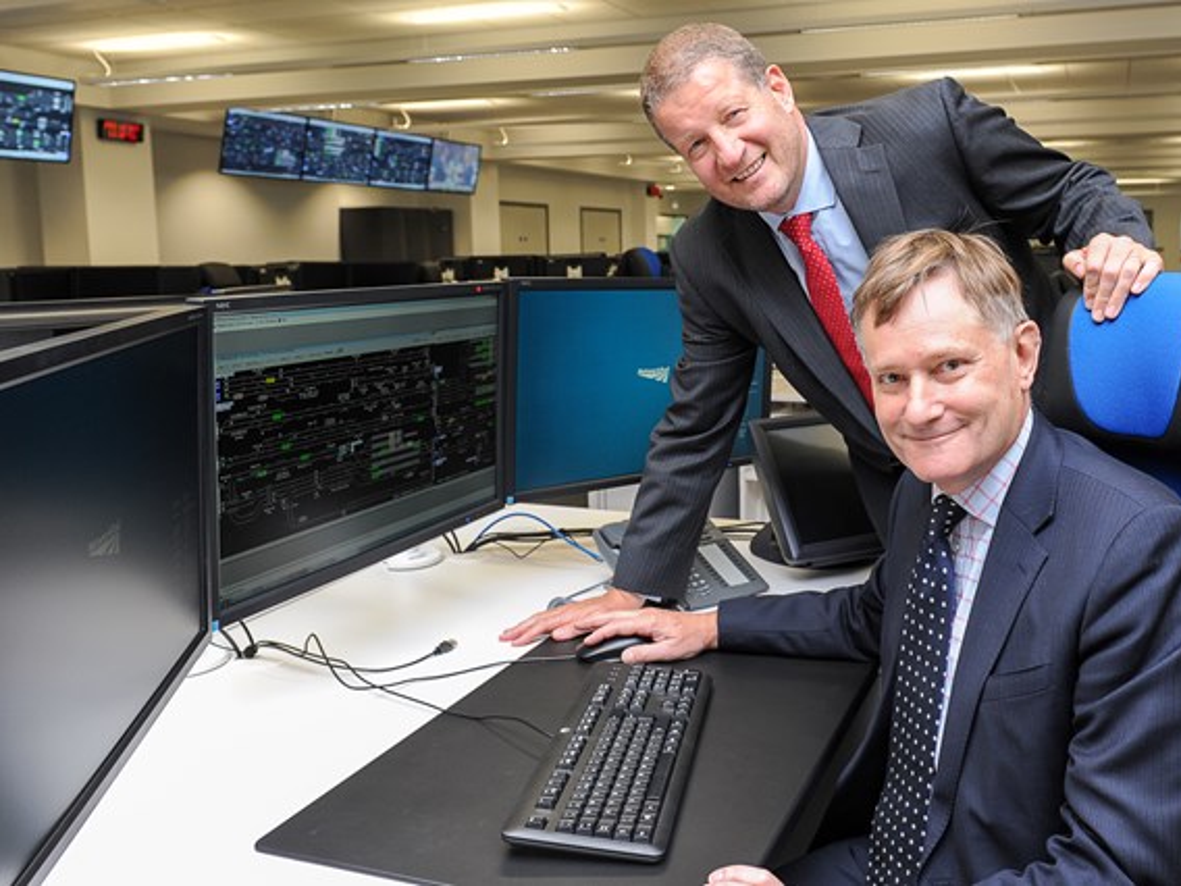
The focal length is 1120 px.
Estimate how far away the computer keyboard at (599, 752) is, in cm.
110.6
